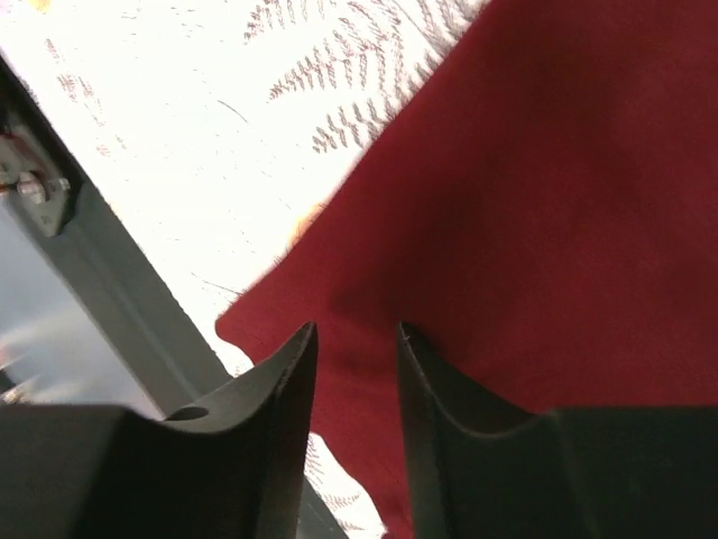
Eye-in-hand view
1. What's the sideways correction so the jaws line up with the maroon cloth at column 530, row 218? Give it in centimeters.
Right 4.5cm
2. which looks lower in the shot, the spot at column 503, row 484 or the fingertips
The spot at column 503, row 484
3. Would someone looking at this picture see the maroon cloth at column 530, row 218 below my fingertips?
No
